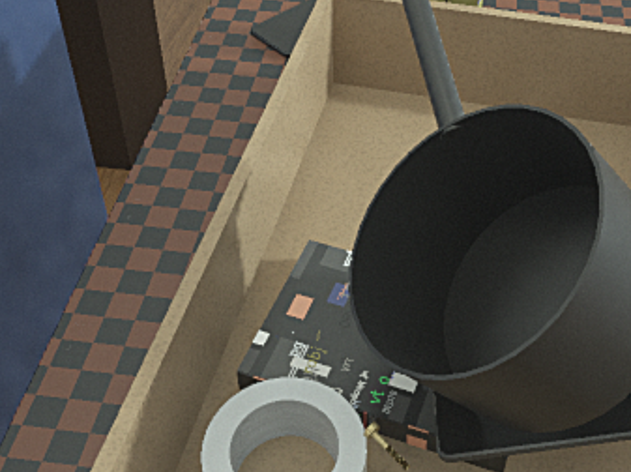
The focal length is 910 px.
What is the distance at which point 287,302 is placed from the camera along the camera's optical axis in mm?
773

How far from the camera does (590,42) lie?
88.9 cm

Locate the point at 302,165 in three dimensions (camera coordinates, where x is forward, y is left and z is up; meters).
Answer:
(0.921, 0.013, 0.071)

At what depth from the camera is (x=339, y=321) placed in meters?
0.758

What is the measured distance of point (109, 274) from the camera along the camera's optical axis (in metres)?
0.836

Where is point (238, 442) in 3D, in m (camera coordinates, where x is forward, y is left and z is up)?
(0.682, 0.054, -0.147)

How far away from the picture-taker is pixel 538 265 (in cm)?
68.9

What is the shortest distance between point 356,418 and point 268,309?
0.530ft

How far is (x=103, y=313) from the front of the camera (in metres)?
0.806

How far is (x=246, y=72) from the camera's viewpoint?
1.036 m

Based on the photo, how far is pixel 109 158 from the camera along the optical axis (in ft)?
7.476

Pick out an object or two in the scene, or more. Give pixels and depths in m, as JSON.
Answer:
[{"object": "pot", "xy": [510, 259], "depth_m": 0.710}]

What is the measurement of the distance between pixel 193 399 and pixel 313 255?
16.8cm
